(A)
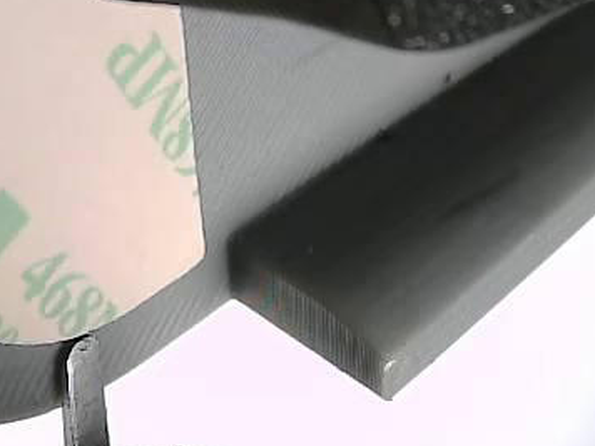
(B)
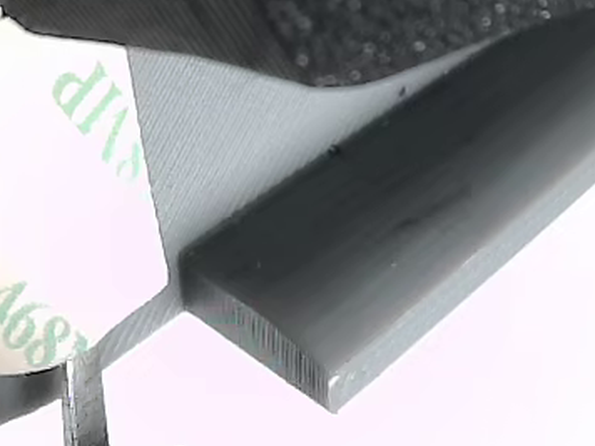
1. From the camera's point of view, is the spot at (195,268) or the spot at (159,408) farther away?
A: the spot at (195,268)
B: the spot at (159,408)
B
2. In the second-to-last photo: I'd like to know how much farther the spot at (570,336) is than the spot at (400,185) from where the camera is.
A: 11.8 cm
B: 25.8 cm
B
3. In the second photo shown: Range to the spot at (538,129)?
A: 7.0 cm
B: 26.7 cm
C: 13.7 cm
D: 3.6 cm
C
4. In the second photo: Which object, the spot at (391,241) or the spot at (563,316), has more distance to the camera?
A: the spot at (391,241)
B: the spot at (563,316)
B
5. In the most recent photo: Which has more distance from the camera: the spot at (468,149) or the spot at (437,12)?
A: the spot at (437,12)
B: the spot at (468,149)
B
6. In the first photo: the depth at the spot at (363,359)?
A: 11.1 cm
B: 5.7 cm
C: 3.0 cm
A
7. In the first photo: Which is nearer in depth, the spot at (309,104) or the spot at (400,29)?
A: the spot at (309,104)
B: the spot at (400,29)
B
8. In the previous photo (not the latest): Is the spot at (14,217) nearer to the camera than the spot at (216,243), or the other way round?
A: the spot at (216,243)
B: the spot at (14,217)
B
